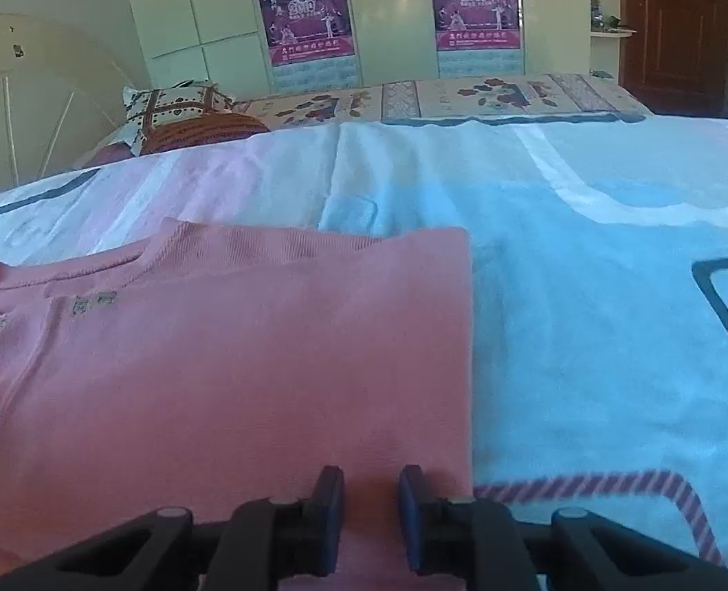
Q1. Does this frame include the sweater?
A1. Yes

